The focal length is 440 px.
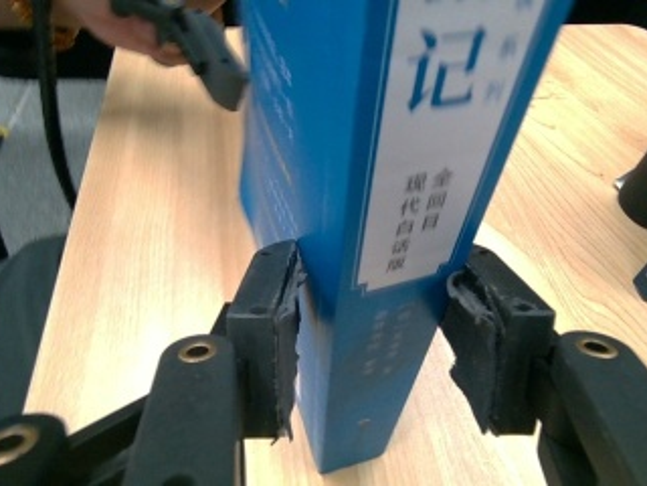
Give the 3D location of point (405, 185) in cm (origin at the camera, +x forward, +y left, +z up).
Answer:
(6.6, -1.2, 0.9)

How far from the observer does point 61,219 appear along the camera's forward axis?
1182mm

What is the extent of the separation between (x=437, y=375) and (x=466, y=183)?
0.152 meters

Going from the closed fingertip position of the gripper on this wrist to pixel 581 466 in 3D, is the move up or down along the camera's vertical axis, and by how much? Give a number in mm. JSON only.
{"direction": "down", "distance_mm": 26}

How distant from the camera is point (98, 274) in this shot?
0.758 feet

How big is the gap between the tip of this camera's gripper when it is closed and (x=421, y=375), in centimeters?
11.0

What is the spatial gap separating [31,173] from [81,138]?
0.183 m

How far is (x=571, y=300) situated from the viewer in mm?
235

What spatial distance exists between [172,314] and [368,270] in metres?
0.164

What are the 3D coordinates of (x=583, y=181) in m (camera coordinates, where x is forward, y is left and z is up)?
(0.308, -0.186, 0.044)

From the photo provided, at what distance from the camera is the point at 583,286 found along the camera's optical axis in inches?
9.53

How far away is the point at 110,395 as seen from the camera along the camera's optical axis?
0.619ft

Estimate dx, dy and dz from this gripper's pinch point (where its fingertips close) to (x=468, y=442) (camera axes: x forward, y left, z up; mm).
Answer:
(70, -49, -77)

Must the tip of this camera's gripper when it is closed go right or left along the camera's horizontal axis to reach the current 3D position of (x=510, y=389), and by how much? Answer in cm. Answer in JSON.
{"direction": "right", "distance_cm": 2.0}

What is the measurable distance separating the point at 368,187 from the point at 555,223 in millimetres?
254

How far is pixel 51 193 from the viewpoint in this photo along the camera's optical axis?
4.090 ft

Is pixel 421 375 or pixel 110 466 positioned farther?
pixel 421 375

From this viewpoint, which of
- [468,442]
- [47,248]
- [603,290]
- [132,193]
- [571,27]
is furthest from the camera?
[571,27]

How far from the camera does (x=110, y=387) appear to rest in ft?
0.626

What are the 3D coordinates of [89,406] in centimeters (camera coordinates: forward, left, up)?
(18.5, 9.7, -6.8)

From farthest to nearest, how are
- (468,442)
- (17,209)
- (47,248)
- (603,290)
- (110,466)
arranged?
(17,209) → (47,248) → (603,290) → (468,442) → (110,466)

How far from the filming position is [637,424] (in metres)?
0.052

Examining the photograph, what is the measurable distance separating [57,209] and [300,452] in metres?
1.262

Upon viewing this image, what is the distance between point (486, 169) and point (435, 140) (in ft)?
0.041

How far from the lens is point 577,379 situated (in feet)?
0.196

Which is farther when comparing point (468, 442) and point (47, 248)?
point (47, 248)

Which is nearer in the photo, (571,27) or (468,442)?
(468,442)
